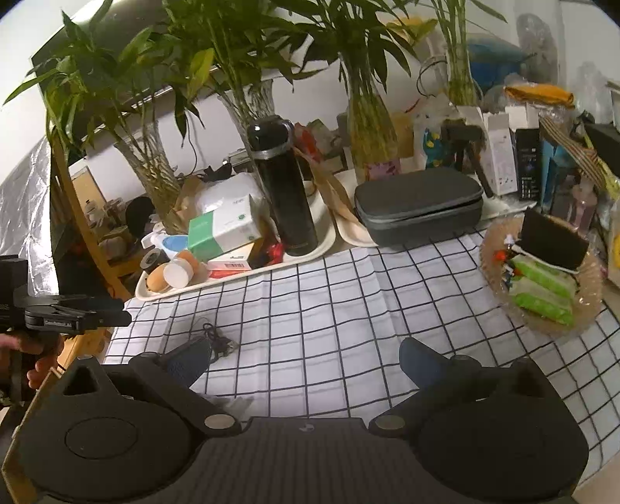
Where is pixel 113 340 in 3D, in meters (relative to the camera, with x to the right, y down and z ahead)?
(-0.374, 0.136, 0.459)

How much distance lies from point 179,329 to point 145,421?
44.4 centimetres

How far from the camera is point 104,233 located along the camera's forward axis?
0.98 m

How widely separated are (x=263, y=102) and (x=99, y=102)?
13.92 inches

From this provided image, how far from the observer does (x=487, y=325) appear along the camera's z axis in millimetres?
315

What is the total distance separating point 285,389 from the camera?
33.5 cm

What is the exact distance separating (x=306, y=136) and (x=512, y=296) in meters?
0.71

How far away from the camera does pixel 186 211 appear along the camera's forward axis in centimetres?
58.0

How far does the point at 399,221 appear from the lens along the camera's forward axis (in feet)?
1.33

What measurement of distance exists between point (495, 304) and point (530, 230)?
5.83 inches

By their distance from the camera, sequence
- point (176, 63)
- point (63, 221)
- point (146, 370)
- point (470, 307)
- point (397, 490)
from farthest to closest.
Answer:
point (63, 221), point (176, 63), point (470, 307), point (146, 370), point (397, 490)

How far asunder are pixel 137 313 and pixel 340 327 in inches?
15.65

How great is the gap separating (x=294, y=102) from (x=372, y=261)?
0.75 metres

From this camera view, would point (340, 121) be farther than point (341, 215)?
Yes

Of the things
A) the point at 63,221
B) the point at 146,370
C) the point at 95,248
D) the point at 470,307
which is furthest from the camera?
the point at 95,248

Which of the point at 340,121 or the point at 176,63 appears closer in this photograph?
the point at 176,63

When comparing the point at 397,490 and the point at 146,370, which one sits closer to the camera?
the point at 397,490

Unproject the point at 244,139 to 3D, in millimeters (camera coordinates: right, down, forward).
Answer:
(-122, -253, 516)

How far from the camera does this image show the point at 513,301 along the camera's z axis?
301 mm

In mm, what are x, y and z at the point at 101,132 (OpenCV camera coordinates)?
(-884, -587, 913)

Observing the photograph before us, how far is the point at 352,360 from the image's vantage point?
13.35 inches

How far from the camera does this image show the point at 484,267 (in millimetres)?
366

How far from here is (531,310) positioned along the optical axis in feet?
0.94
